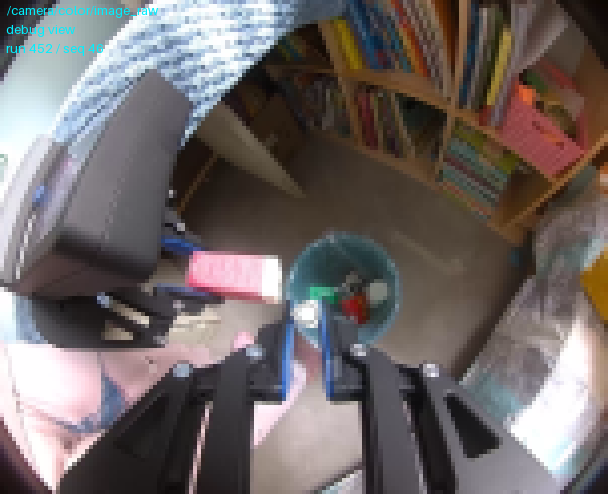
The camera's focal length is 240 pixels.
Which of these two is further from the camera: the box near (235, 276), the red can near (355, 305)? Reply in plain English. That's the red can.
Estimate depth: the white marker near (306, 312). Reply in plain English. Its depth is about 120 mm.
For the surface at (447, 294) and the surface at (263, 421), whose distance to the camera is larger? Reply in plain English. I'd go with the surface at (447, 294).
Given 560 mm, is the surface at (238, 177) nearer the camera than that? no
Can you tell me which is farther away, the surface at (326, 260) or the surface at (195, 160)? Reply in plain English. The surface at (195, 160), by depth.
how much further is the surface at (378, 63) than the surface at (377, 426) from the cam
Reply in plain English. Approximately 352 mm.
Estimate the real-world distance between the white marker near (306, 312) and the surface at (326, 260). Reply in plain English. About 440 mm apart.
